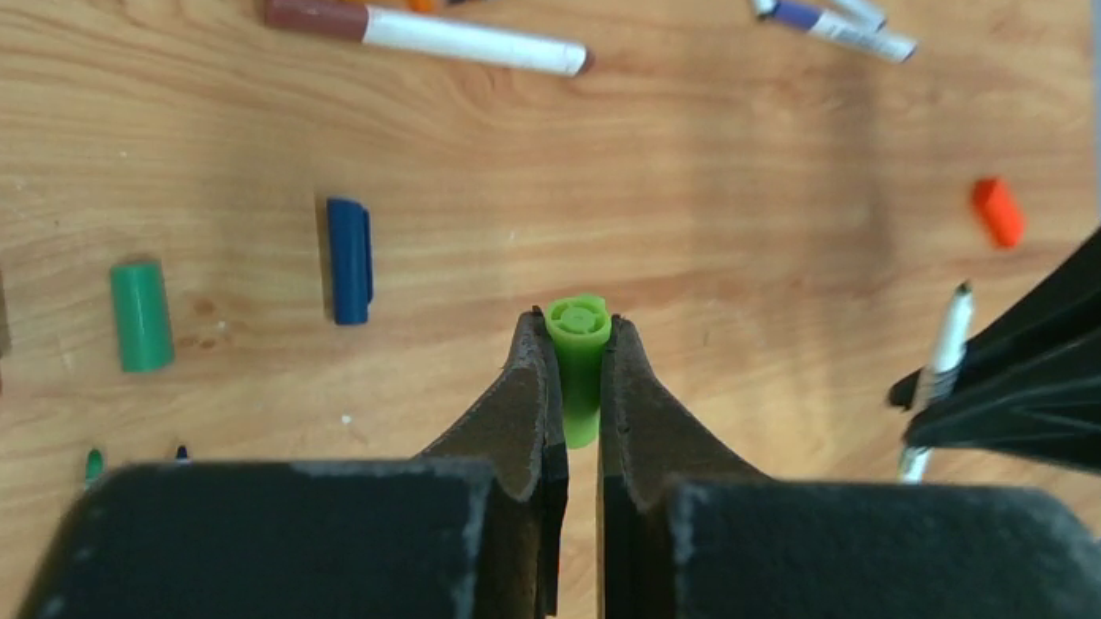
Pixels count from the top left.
### How long is the green cap near (x=133, y=277) physically? A rough figure will do.
about 30 millimetres

### Tell me the distance from the viewpoint to the green cap near (x=133, y=277). A rough figure will do.
about 190 millimetres

### Compare the depth of the orange block and the blue cap near (x=349, y=217). Which is farther?
the orange block

